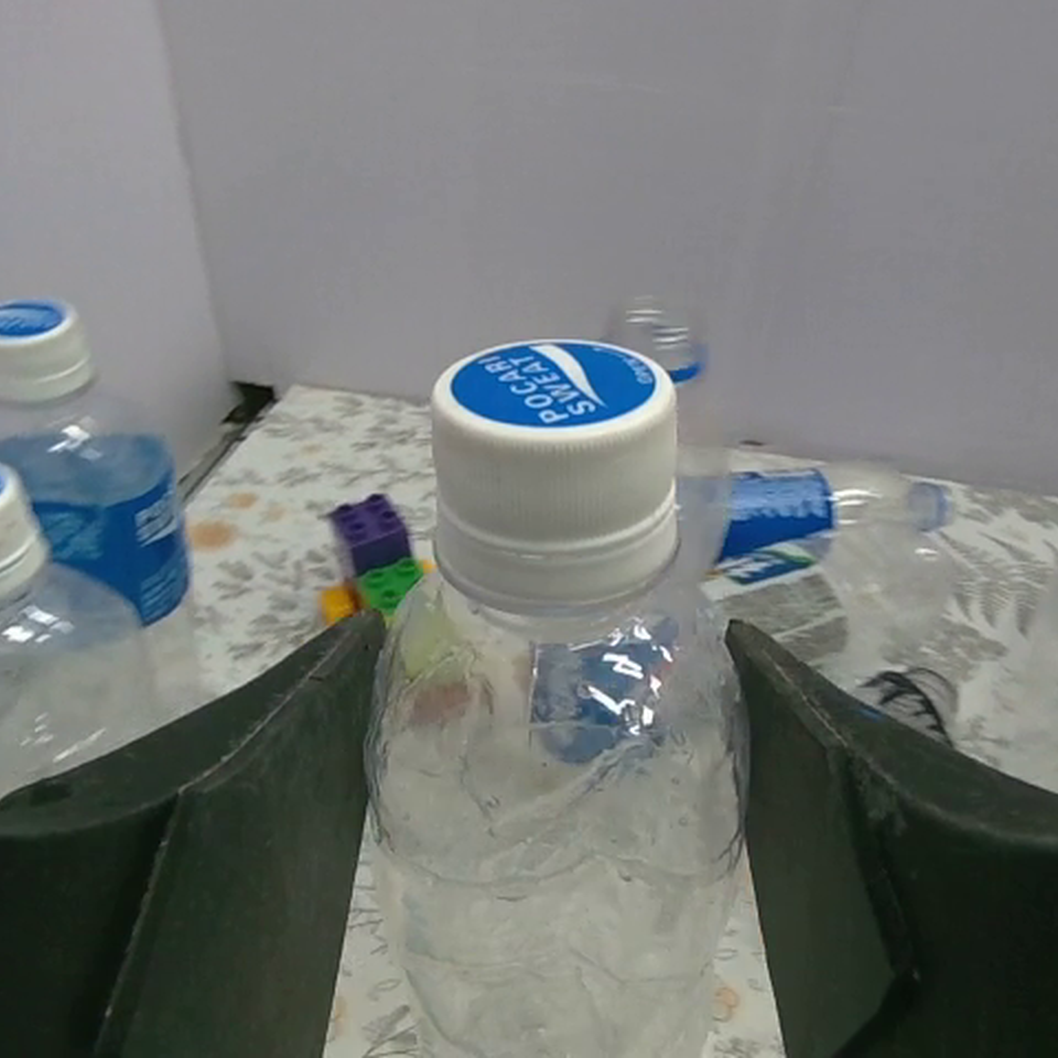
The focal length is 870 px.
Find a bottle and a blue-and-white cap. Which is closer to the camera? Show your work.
Bottle: at (560, 737), depth: about 10.9 cm
Blue-and-white cap: at (31, 340), depth: about 26.5 cm
Comparison: 10.9 < 26.5
Closer to the camera: bottle
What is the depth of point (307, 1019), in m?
0.109
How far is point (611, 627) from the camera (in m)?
0.107
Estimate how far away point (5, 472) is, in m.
0.204
